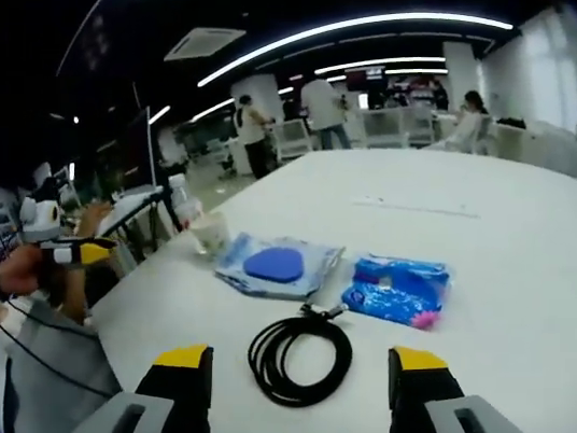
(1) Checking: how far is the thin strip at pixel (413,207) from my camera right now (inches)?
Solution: The thin strip at pixel (413,207) sits about 17.7 in away.
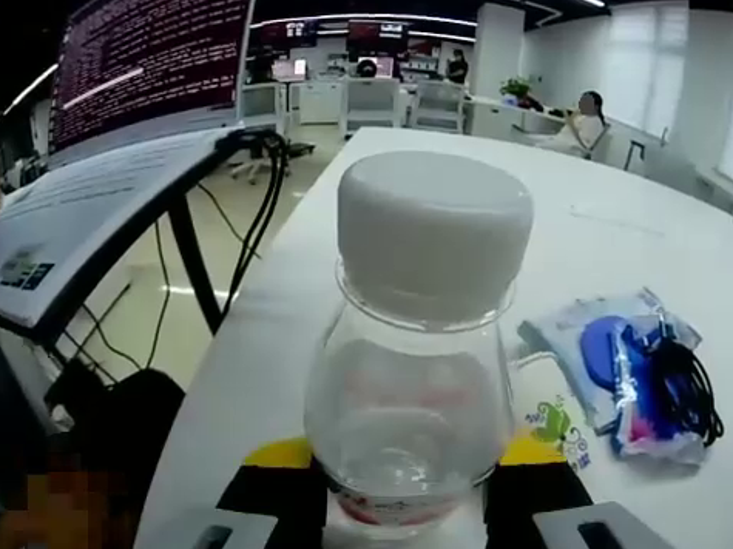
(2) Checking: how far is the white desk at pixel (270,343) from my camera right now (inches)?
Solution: The white desk at pixel (270,343) sits about 10.1 in away.
